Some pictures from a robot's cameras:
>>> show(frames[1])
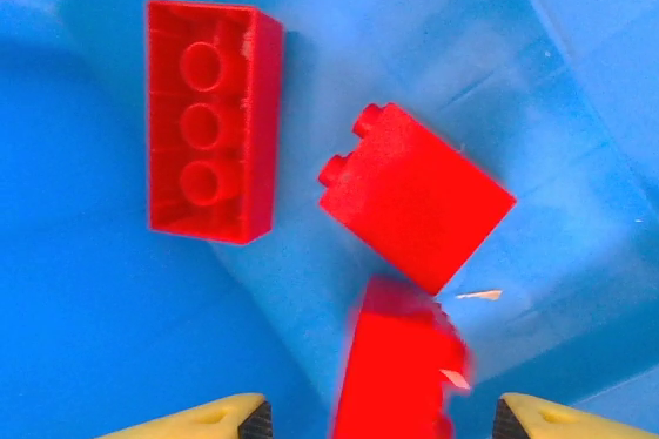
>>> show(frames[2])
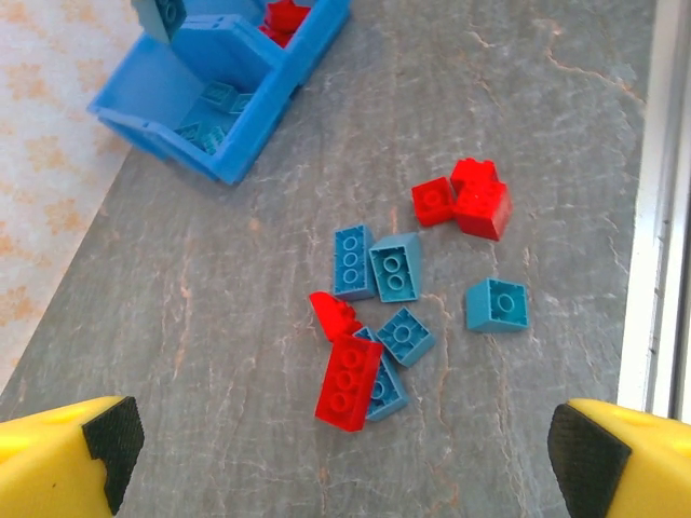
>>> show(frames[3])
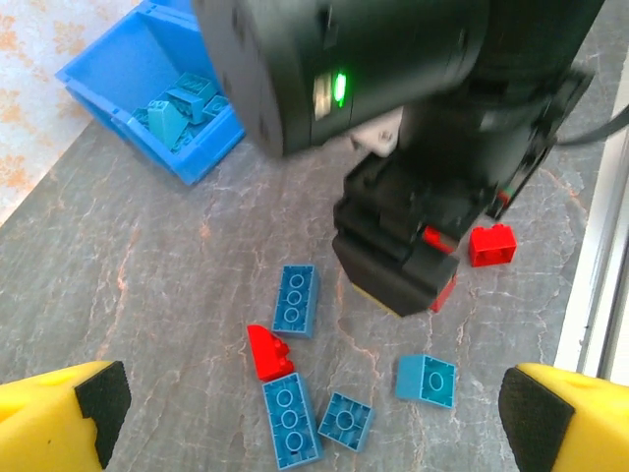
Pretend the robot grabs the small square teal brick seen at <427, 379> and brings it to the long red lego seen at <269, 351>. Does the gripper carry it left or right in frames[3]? left
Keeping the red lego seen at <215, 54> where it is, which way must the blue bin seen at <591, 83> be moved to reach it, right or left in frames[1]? left
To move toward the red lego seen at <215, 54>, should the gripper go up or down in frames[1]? up
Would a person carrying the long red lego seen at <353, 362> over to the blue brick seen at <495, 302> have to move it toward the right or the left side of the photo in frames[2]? right
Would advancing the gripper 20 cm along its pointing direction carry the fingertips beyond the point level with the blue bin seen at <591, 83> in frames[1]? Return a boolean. True
